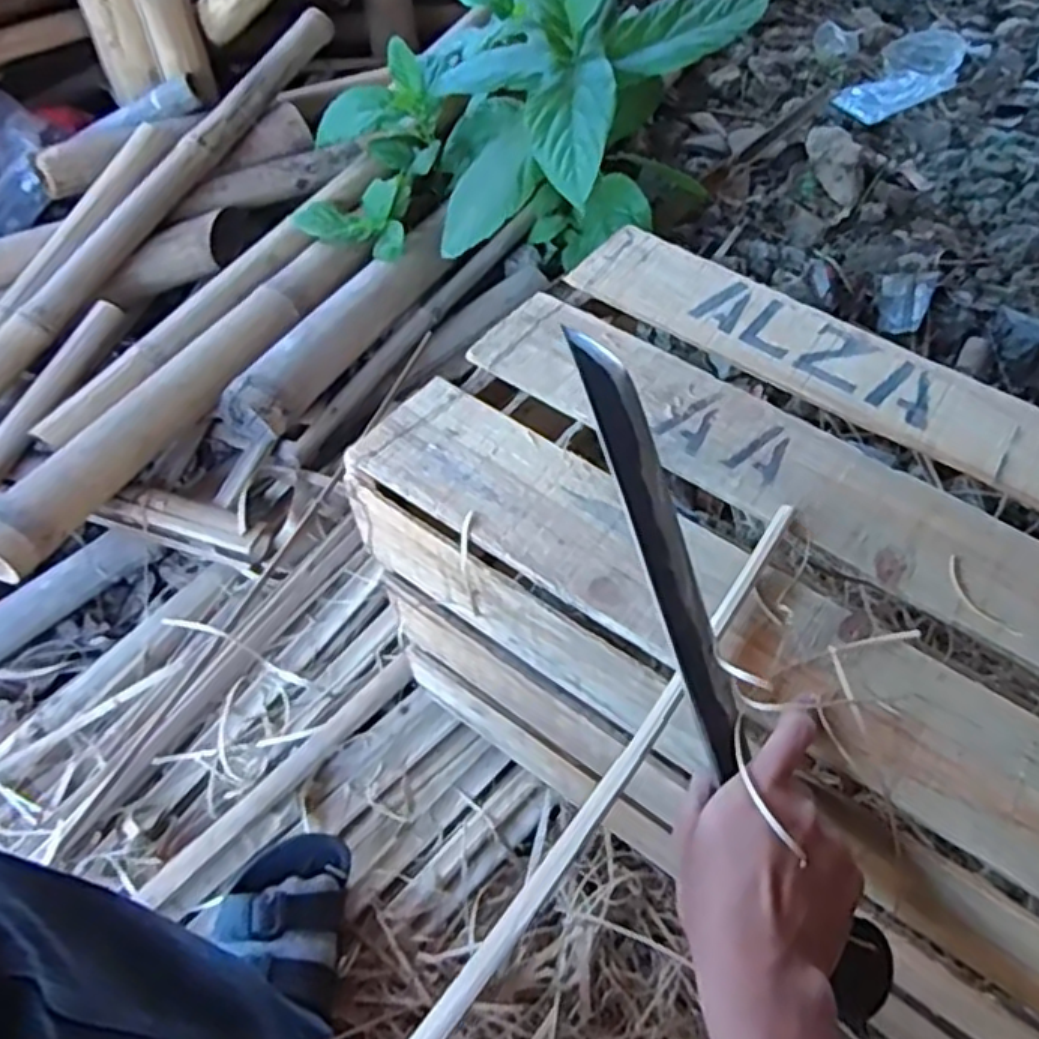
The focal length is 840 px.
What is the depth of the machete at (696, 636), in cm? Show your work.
Edges: (564, 333), (872, 1018)
Physical size: about 41.5 cm
Size in pixels = sqrt((872 - 564)^2 + (1018 - 333)^2) = 751 px
Distance = focal length * physical size / size in pixels = 840 * 41.5 / 751 = 46.4 cm
